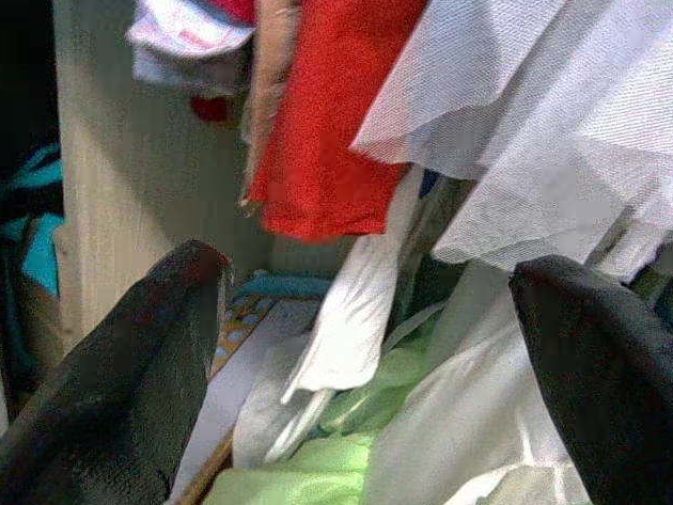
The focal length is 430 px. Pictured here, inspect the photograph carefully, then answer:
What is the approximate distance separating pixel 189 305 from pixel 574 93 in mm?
122

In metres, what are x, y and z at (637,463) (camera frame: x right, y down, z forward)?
(0.043, 0.030, 0.063)

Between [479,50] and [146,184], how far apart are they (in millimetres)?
492

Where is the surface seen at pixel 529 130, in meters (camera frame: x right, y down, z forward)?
(0.061, -0.039, 0.138)

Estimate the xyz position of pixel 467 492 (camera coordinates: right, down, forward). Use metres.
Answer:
(0.075, 0.137, 0.250)

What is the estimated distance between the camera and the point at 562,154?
0.460 feet

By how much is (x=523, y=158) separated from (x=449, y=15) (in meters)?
0.052

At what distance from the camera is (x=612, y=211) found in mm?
154

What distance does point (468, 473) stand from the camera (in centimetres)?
26.6

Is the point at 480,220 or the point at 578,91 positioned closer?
the point at 578,91

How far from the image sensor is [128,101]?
469 millimetres

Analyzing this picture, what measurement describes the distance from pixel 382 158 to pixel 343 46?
0.144 feet

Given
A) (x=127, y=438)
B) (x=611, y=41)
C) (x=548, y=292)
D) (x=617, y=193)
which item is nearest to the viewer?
(x=127, y=438)

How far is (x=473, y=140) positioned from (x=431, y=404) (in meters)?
0.263

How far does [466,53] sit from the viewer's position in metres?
0.129

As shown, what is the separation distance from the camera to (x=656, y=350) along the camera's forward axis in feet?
0.204

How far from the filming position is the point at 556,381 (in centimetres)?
8.5

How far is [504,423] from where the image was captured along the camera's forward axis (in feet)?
0.873

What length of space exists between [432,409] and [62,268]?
44.1 centimetres

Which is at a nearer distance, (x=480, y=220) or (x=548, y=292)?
(x=548, y=292)

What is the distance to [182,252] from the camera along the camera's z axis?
89mm

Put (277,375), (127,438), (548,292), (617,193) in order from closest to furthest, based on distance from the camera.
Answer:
1. (127,438)
2. (548,292)
3. (617,193)
4. (277,375)

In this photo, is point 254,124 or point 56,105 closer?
point 254,124
